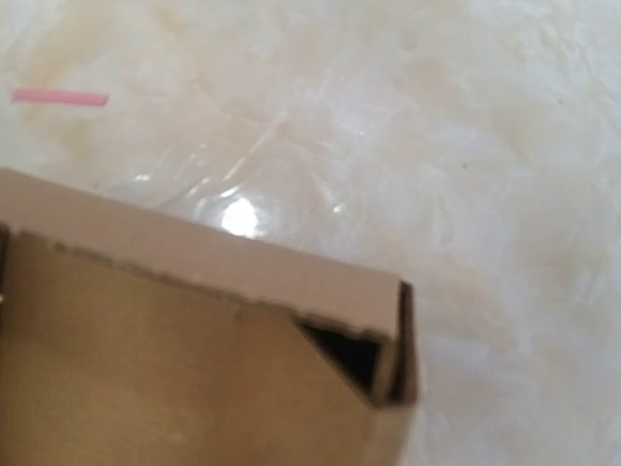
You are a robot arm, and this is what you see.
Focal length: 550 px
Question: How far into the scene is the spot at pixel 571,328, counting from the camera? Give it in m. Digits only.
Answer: 0.203

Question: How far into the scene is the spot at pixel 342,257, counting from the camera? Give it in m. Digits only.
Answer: 0.191

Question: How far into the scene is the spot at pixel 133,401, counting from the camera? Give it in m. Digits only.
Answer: 0.149

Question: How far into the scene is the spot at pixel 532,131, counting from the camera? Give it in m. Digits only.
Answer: 0.219

